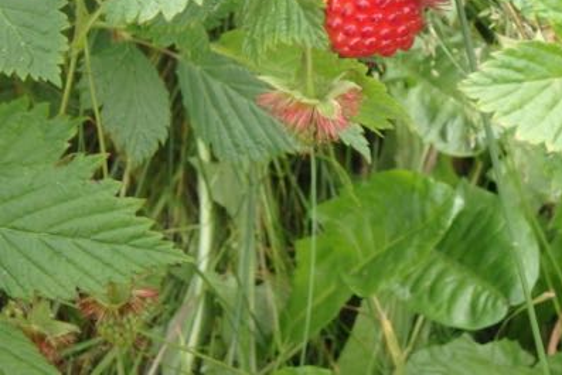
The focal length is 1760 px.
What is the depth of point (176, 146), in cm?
46.8
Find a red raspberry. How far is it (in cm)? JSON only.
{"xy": [377, 7], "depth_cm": 32.8}
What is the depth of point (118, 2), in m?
0.327
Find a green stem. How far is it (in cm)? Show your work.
Position in the image: (312, 259)
Opposite edges: (303, 364), (312, 149)
Size in pixels = sqrt((312 - 303)**2 + (364 - 149)**2) = 215 px
Physical size ~ 4.9 cm
Distance from the camera = focal length * physical size / size in pixels = 1760 * 4.9 / 215 = 40.1 cm
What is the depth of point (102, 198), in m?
0.354
